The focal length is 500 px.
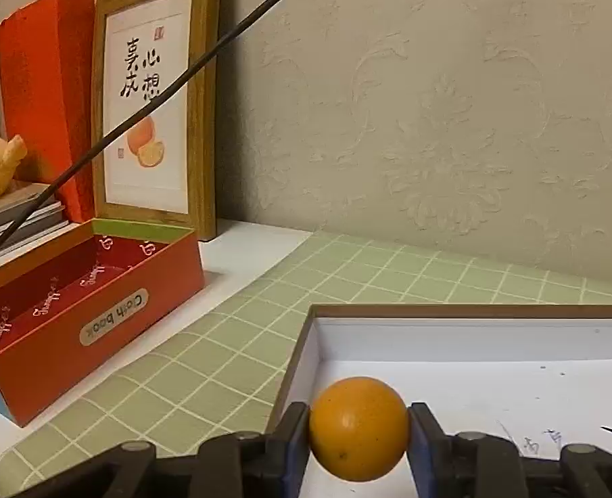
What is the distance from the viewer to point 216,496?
0.076 meters

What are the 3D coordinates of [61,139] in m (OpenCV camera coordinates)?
(-0.382, -0.175, 0.708)

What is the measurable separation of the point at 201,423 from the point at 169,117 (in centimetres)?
42.5

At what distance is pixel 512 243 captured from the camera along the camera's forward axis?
1.631 ft

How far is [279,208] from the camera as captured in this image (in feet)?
2.136

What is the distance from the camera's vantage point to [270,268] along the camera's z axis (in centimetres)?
51.1

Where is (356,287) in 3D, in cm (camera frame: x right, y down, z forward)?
(4.5, 3.5, 45.7)

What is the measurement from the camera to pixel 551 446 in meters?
0.251

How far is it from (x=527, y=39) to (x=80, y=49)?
2.035 feet

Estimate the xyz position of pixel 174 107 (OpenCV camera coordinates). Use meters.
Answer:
(-0.168, -0.179, 0.602)

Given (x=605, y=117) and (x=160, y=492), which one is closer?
(x=160, y=492)

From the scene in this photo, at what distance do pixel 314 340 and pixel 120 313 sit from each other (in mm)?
169

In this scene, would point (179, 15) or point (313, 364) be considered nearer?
point (313, 364)

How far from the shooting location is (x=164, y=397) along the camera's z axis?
13.19 inches

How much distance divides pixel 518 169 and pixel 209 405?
1.196 feet

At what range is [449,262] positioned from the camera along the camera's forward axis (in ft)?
1.589

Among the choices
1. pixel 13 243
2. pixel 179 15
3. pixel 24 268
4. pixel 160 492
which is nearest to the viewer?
pixel 160 492

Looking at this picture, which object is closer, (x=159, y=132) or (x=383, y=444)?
(x=383, y=444)

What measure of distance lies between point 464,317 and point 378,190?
263 millimetres

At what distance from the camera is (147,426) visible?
307 mm

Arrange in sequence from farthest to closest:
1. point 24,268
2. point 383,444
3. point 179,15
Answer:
point 179,15, point 24,268, point 383,444

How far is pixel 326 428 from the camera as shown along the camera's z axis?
13.4 cm

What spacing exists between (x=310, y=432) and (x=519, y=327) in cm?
23.6
